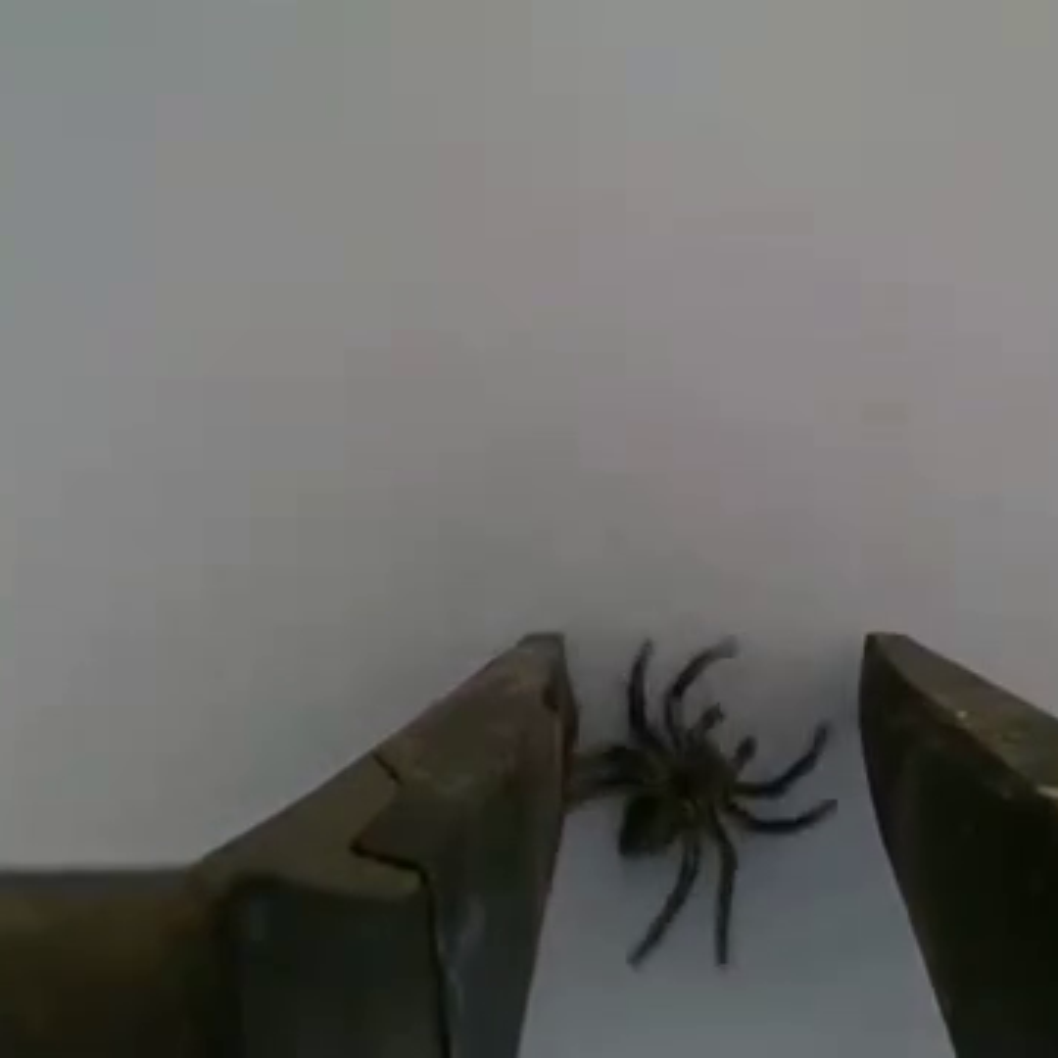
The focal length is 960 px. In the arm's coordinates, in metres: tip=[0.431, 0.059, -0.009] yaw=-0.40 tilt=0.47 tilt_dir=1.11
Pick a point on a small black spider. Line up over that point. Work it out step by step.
Small black spider: pixel (692, 792)
Where the gripper would land: (712, 686)
Gap right in the picture ≈ -0.003 m
Gap up in the picture ≈ -0.011 m
Picture right, in the arm's axes = (cos(yaw), sin(yaw)) = (cos(-0.40), sin(-0.40)) = (0.921, -0.389)
Picture up, in the arm's axes = (-sin(yaw), cos(yaw)) = (0.389, 0.921)
Move = gap right × picture right + gap up × picture up = -0.003 × (0.921, -0.389) + (-0.011) × (0.389, 0.921) = (-0.007, -0.009) m
New position = tip + move = (0.431, 0.059) + (-0.007, -0.009) = (0.424, 0.050) m
Length of the move = √((-0.007)² + (-0.009)²) = 0.011 m
Lined up before the move (within 0.02 m)? 0.011 < 0.02, so yes
